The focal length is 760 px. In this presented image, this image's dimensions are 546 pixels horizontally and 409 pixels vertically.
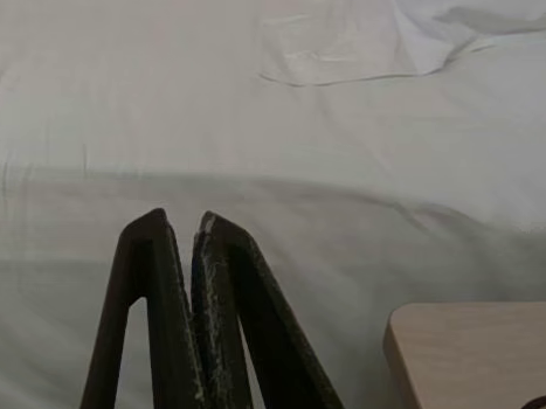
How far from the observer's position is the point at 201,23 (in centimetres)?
55.1

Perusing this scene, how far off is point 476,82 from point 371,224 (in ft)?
0.394

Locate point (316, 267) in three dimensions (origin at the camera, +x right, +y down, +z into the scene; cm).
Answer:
(2.3, 3.8, 47.1)

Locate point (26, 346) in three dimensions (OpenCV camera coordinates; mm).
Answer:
(-164, 93, 475)

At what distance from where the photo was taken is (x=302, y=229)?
460 mm

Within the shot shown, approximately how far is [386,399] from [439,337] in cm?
12.5

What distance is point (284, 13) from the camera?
570 millimetres

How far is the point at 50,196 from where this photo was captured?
0.439 m

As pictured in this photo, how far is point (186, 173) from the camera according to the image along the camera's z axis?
1.454 feet

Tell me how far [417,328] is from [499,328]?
0.148ft

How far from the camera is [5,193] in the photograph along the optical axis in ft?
1.429

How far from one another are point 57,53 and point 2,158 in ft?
0.326

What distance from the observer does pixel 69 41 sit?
1.687 feet

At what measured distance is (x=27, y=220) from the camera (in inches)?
17.36

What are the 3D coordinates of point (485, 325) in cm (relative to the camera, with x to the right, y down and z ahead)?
(11.2, 6.6, 43.4)

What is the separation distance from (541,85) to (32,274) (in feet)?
1.108

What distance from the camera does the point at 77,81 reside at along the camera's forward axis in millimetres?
477

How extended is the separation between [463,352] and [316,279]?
10.0 centimetres
